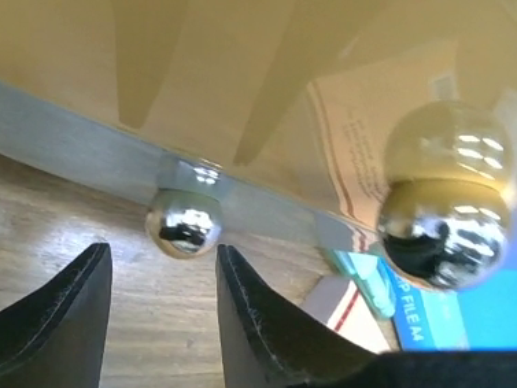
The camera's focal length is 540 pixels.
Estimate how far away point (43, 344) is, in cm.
8.2
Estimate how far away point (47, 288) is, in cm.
11.1
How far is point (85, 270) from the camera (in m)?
0.122
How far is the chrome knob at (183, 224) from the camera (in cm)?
15.1
